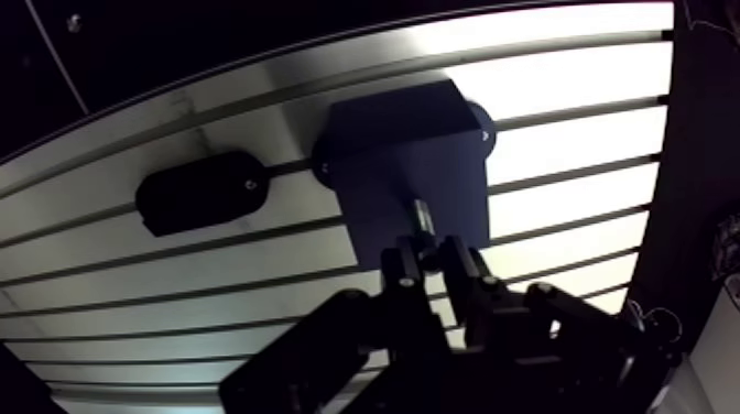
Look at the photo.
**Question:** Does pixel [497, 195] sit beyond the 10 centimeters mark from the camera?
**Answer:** Yes

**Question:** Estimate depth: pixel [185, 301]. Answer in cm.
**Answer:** 35.7 centimeters, roughly.

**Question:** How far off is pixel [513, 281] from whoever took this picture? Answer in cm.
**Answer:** 34.9 centimeters or so.

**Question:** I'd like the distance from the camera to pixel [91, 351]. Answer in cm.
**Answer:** The depth is 42.0 centimeters.

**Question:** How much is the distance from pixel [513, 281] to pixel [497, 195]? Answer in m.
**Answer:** Roughly 0.100 meters in a straight line.

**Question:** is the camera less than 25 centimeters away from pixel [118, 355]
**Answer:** No

